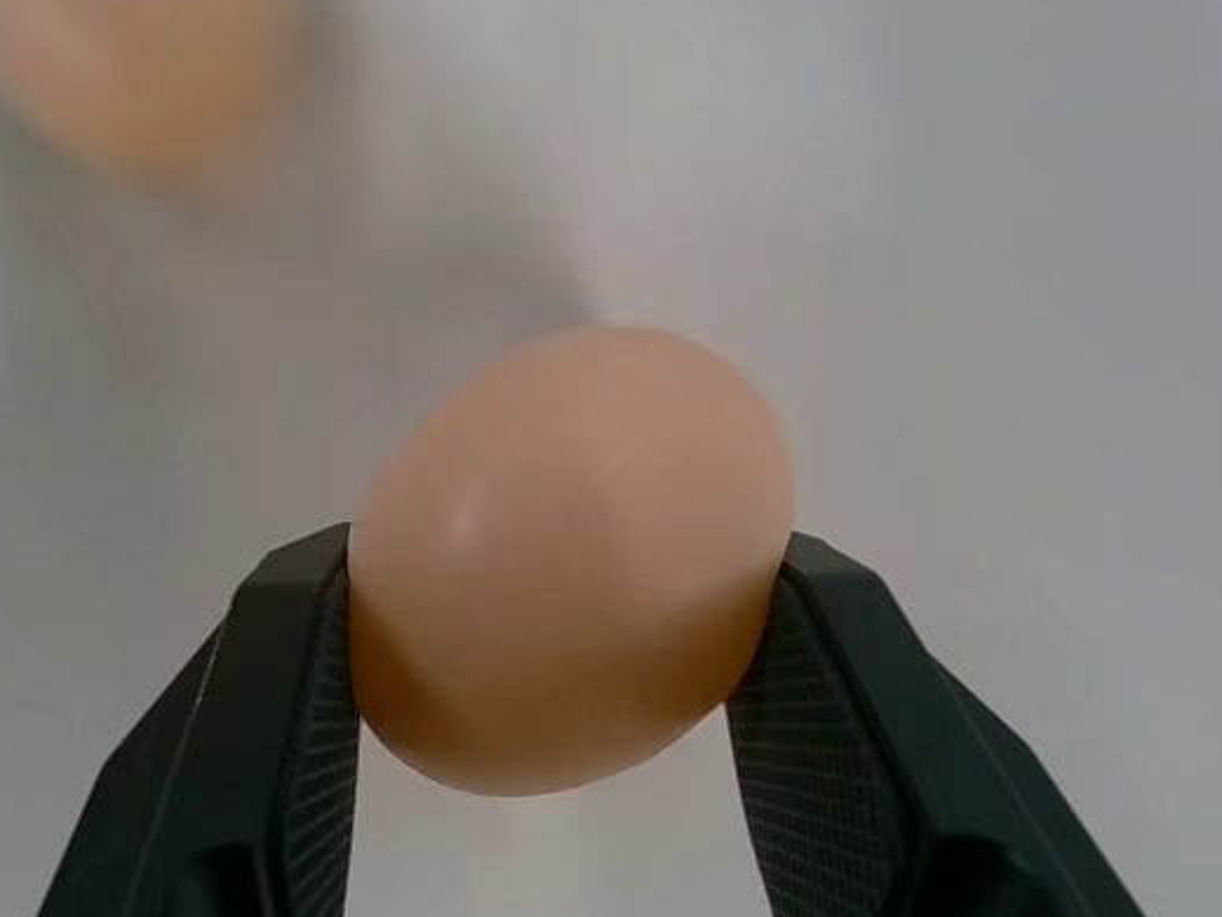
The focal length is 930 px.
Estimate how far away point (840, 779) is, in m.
0.07
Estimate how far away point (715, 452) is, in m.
0.08
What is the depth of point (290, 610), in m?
0.07
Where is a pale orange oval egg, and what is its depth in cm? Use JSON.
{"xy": [572, 558], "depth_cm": 7.4}
